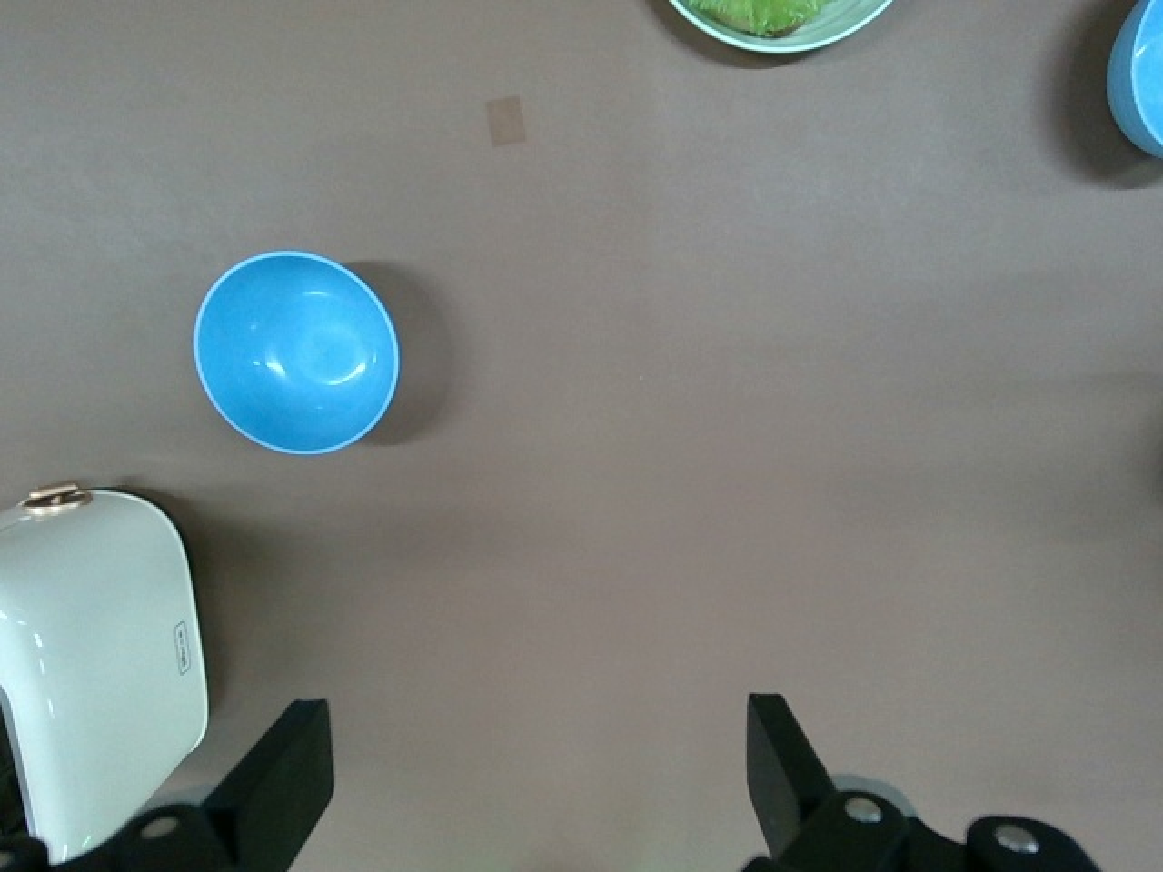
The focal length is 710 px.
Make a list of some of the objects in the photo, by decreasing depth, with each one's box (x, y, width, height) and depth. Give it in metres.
- blue bowl: [194, 251, 206, 203], 0.508 m
- white toaster: [0, 485, 207, 378], 0.450 m

